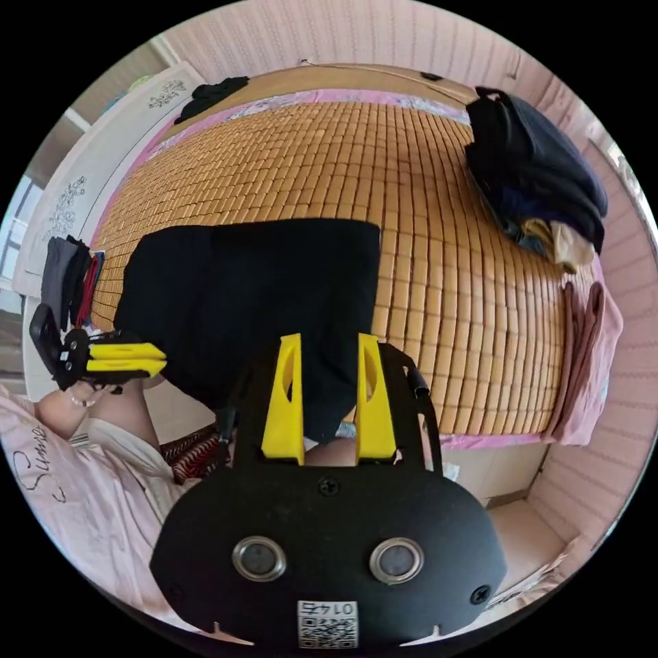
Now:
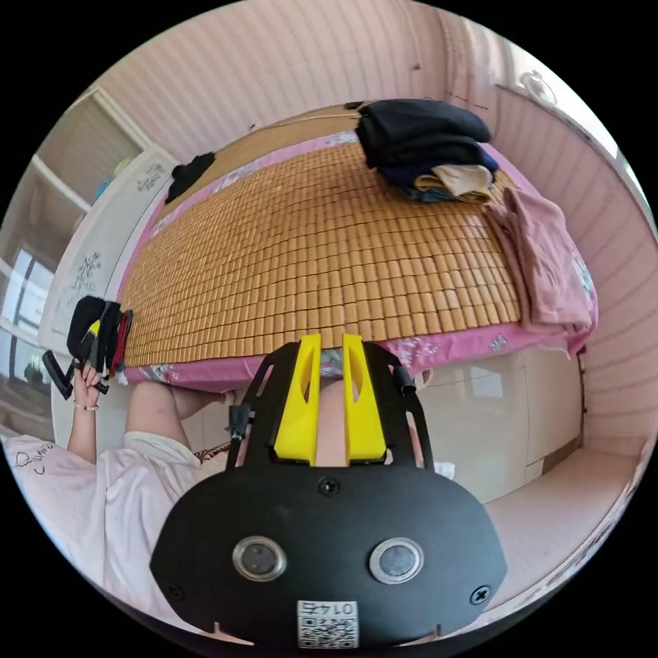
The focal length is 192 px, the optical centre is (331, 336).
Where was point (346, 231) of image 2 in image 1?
[413, 243]
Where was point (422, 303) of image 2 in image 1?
[474, 396]
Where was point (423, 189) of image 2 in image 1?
[526, 232]
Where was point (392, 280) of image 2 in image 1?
[454, 352]
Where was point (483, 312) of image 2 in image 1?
[522, 419]
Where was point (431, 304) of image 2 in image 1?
[482, 399]
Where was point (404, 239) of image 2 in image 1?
[484, 292]
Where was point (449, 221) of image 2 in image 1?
[533, 285]
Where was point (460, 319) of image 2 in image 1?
[500, 423]
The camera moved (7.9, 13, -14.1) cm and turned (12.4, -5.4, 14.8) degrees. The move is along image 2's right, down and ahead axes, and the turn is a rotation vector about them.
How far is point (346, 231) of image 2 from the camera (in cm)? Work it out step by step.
In image 1: (413, 243)
Lens distortion: too large to triangulate
Estimated depth ≈ 41.0 cm
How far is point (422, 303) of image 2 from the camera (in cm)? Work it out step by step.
In image 1: (474, 396)
Lens distortion: too large to triangulate
Estimated depth ≈ 32.4 cm
